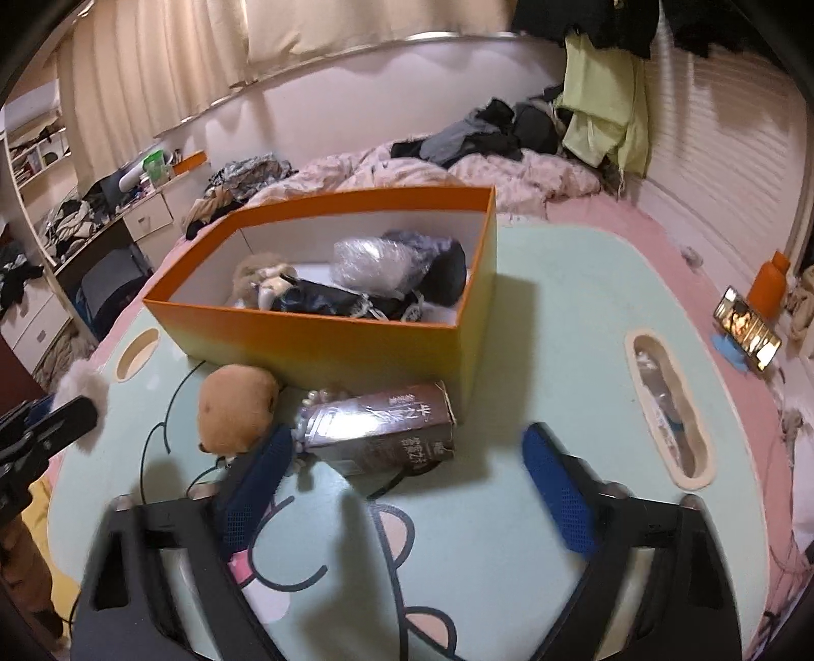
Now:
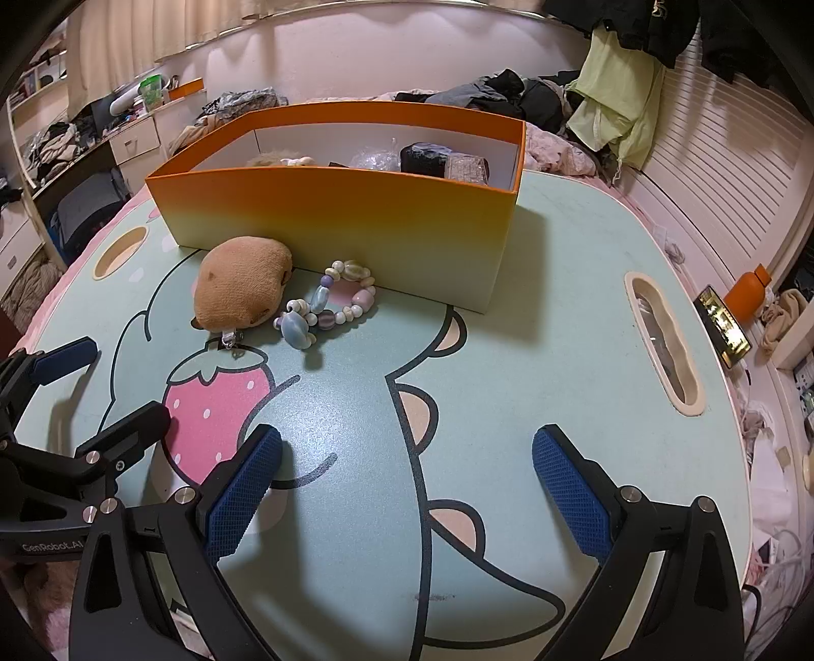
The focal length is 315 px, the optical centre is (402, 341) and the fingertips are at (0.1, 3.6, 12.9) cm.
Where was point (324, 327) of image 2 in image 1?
[311, 452]
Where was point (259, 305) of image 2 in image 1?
[251, 435]
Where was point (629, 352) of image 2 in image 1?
[626, 433]
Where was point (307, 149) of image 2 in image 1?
[292, 246]
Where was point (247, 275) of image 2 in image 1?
[237, 408]
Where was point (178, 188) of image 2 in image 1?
[170, 315]
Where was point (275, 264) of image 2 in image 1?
[261, 394]
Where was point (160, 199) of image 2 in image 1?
[159, 318]
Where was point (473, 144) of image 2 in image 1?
[450, 221]
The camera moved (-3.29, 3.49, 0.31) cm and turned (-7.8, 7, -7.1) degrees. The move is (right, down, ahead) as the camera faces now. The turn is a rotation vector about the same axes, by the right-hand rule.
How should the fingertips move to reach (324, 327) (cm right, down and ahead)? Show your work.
In image 1: (311, 452)
Lens distortion: too large to triangulate
Depth ≈ 14.1 cm
Right of the camera = (x - centre x) × depth / focal length = (324 - 402) × 14.1 / 315 = -3.5 cm
Down from the camera = (y - centre y) × depth / focal length = (327 - 341) × 14.1 / 315 = -0.6 cm
Offset = (right, down, depth) - fingertips = (-3.5, -0.6, 14.1) - (0.1, 3.6, 12.9) = (-3.6, -4.2, 1.2) cm
Between the fingers? no
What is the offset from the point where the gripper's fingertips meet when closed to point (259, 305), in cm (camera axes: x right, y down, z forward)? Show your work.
In image 1: (251, 435)
Lens distortion: too large to triangulate
Depth ≈ 13.5 cm
Right of the camera ≈ -6.7 cm
Down from the camera ≈ -1.6 cm
Offset = (right, down, depth) - fingertips = (-6.7, -1.6, 13.5) - (0.1, 3.6, 12.9) = (-6.8, -5.2, 0.6) cm
Between the fingers? no
